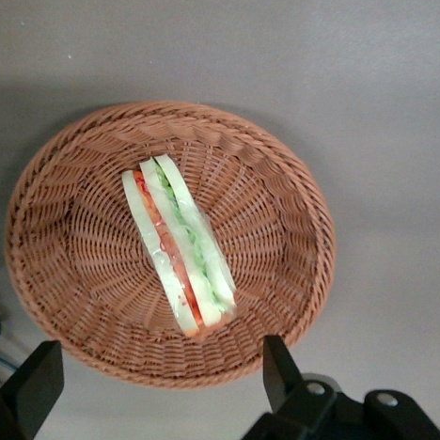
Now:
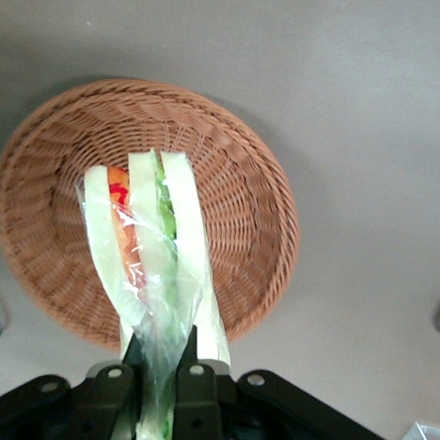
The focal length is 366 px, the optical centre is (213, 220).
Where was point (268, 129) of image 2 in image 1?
[277, 125]
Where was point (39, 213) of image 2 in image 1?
[56, 263]
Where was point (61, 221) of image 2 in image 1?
[80, 266]
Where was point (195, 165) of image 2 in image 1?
[208, 179]
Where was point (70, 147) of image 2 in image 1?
[76, 187]
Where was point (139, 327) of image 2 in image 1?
moved
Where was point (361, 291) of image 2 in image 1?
[408, 273]
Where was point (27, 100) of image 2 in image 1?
[22, 148]
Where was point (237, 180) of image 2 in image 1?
[255, 185]
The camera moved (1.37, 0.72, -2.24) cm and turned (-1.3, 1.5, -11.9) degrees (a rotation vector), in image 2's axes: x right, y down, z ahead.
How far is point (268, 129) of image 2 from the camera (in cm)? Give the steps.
Same point in image 1: (277, 125)
Lens distortion: small
With the camera's turn undone = (277, 125) rotated by (1.3, -1.5, 11.9) degrees = (287, 131)
Disparity in x = 287 - 268 = 19 px
Pixels from centre = 287 - 213 = 74 px
Depth = (focal length × move right - pixels from centre × move ahead) / disparity = (366 × 1.37 - 74 × (-2.24)) / 19 = (501.42 - (-165.76)) / 19 = 667.18 / 19 = 35.1 cm
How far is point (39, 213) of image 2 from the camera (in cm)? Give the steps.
Same point in image 1: (56, 263)
Lens distortion: small
With the camera's turn undone = (56, 263) rotated by (1.3, -1.5, 11.9) degrees = (40, 221)
Disparity in y = 221 - 213 = 8 px, too small to triangulate
Estimated depth ≈ 38.0 cm
